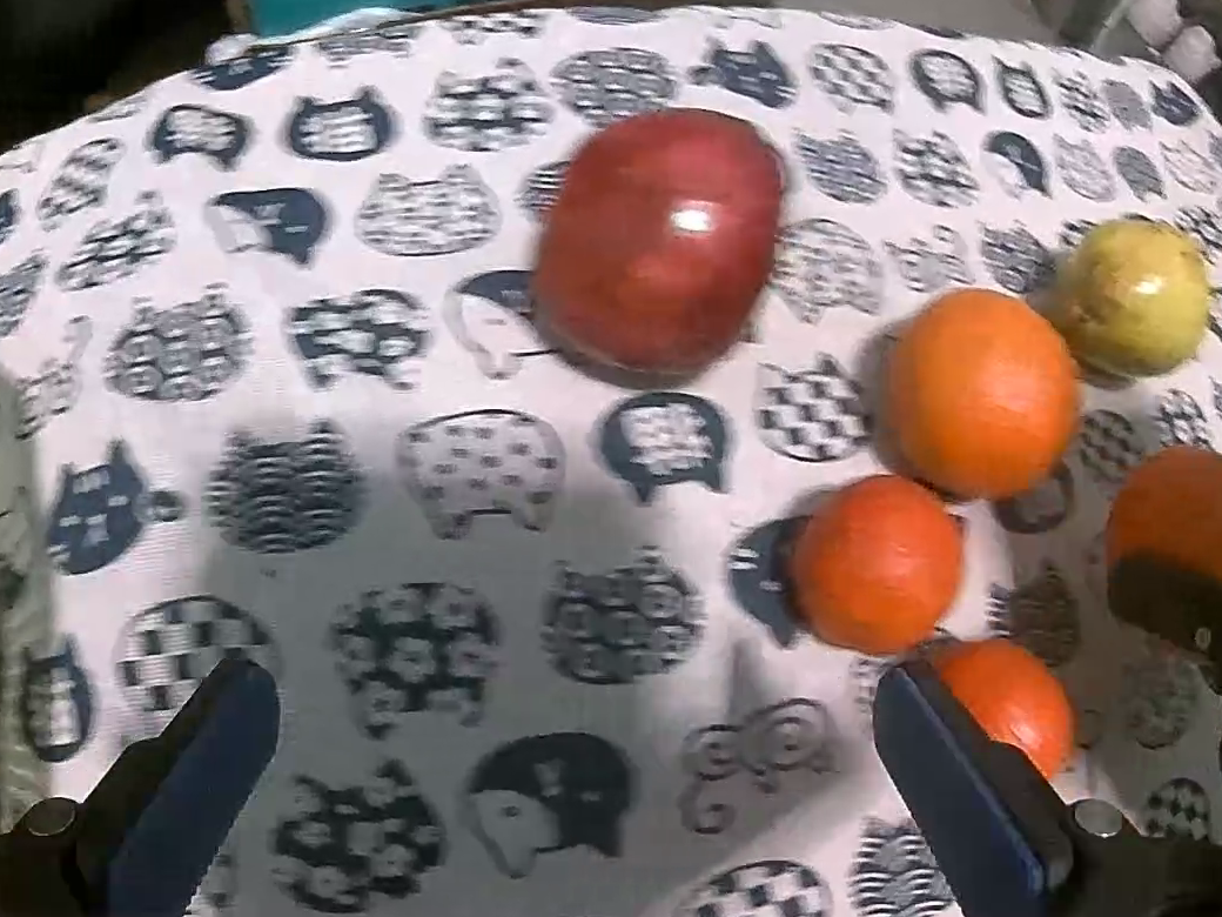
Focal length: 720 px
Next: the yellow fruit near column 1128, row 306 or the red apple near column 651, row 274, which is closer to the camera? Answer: The red apple.
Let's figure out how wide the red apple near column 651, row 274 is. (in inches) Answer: ~2.1 in.
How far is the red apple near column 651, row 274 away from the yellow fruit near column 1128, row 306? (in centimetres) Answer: ~17.2 cm.
